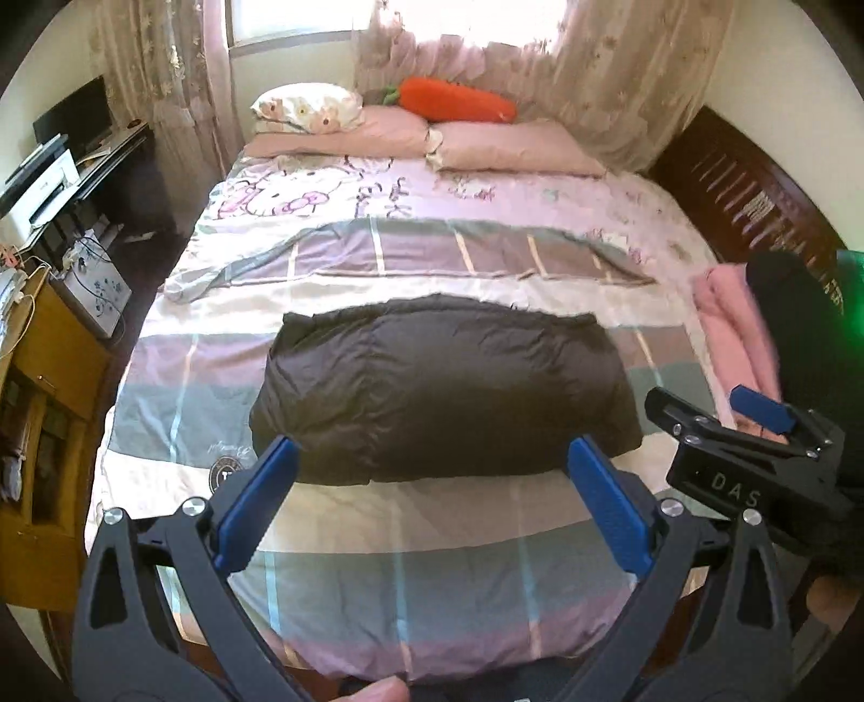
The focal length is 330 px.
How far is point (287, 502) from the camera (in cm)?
45.9
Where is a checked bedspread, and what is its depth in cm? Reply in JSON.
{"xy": [179, 426], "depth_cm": 48.0}
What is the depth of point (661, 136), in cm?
113.5
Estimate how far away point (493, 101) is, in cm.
108.5
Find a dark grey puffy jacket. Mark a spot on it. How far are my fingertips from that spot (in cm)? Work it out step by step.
Where the fingertips would meet: at (430, 432), depth ≈ 13.1 cm
Dark grey puffy jacket: at (443, 389), depth ≈ 43.7 cm
Forward = object depth − fingertip depth = 43.7 − 13.1 = 30.6 cm
Right of the fingertips ≈ 1.6 cm
Down from the fingertips ≈ 2.4 cm
Distance = √(forward² + right² + down²) = √(30.6² + 1.6² + 2.4²) = 30.7 cm
